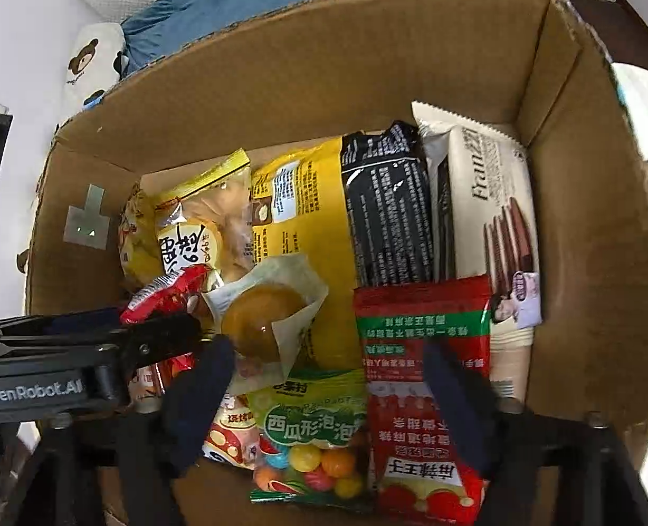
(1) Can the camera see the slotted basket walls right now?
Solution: No.
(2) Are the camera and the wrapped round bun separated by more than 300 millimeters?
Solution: No.
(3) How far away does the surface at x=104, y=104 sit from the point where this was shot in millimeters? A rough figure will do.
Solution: 165 millimeters.
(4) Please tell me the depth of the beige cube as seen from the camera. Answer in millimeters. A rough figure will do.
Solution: No beige cube in this image.
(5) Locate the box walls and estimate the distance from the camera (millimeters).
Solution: x=330, y=71, 151 millimeters
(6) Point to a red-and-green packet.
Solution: x=413, y=335
